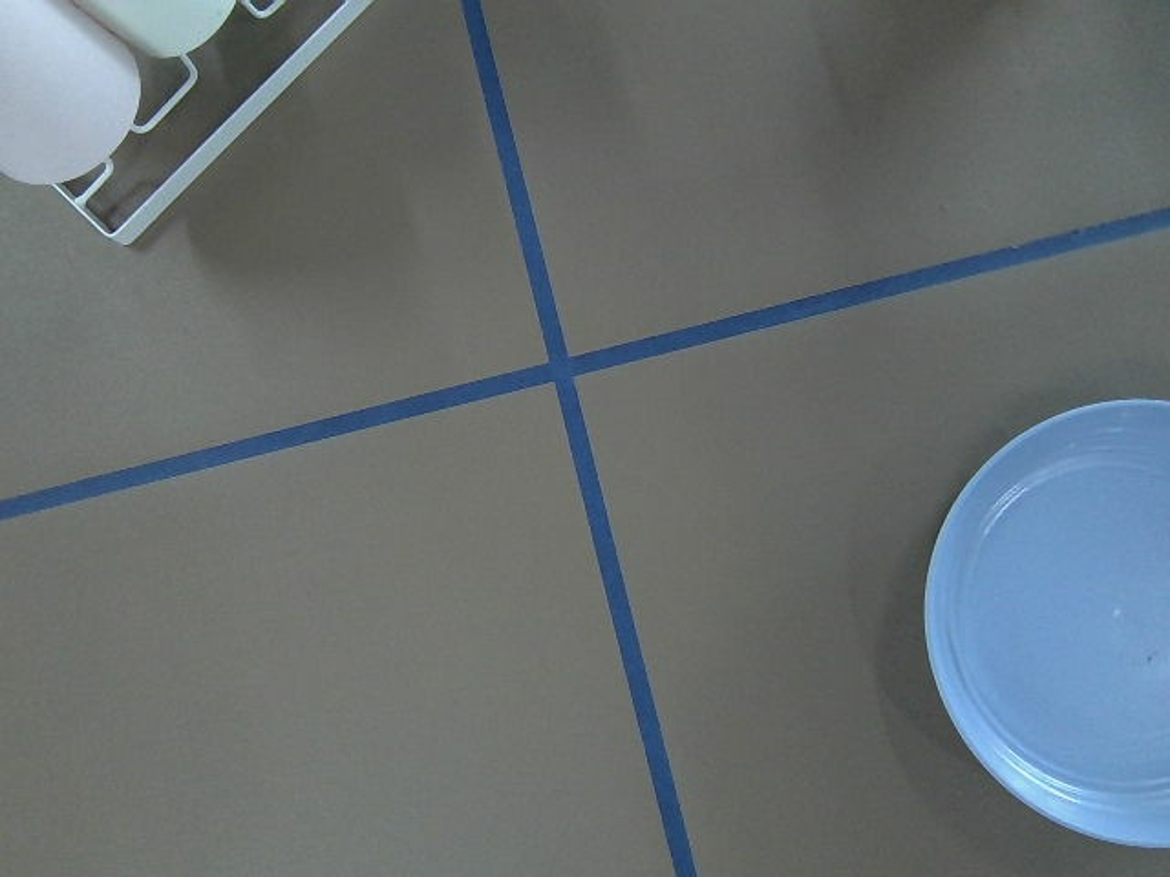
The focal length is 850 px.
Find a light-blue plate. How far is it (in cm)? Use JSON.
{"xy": [1050, 565], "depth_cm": 40.6}
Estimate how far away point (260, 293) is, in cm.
43.3
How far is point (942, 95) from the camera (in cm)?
42.7
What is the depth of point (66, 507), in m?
0.43
